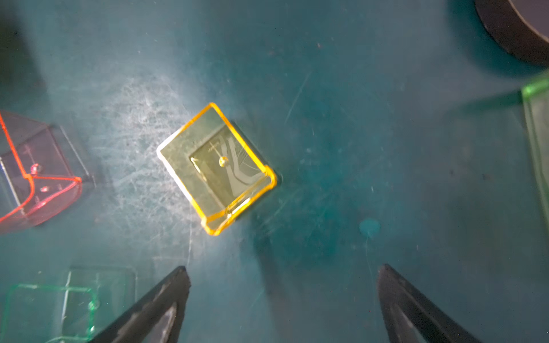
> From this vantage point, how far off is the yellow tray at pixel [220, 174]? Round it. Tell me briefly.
The distance from the camera to the yellow tray at pixel [220, 174] is 14 centimeters.
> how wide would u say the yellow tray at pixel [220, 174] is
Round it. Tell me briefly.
The width across the yellow tray at pixel [220, 174] works out to 8 centimeters.
